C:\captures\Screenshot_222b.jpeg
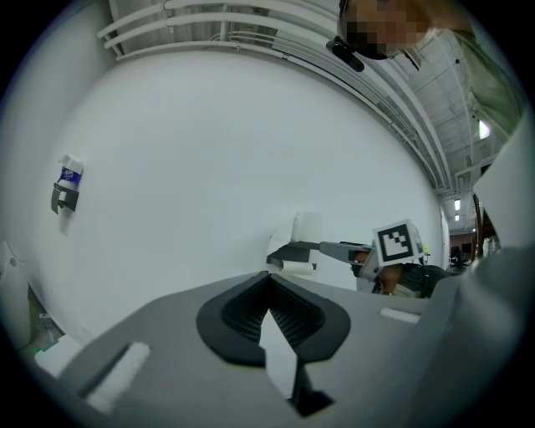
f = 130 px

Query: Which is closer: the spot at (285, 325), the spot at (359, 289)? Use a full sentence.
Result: In the comparison between the spot at (285, 325) and the spot at (359, 289), the closer to the camera is the spot at (285, 325).
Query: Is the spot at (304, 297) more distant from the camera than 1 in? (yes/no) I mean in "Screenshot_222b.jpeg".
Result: Yes.
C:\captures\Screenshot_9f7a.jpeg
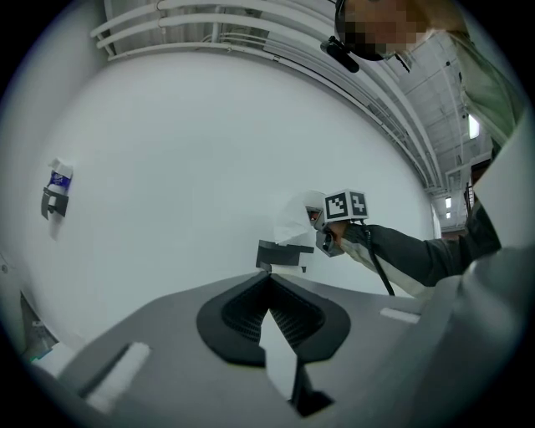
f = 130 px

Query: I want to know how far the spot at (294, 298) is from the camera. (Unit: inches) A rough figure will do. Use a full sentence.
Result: The distance between the lens and the spot at (294, 298) is 3 in.
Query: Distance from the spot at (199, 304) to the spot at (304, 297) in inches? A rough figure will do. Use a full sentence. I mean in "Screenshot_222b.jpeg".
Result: Taking depth into account, the spot at (304, 297) and the spot at (199, 304) are 2 in apart.
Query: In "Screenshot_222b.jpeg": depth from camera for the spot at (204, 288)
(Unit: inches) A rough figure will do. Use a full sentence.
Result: Looking through the camera, the spot at (204, 288) is about 3 in away.
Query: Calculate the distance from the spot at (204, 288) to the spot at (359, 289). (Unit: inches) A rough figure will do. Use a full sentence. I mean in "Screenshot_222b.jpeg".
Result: The real-world distance between the spot at (204, 288) and the spot at (359, 289) is approximately 10 in.
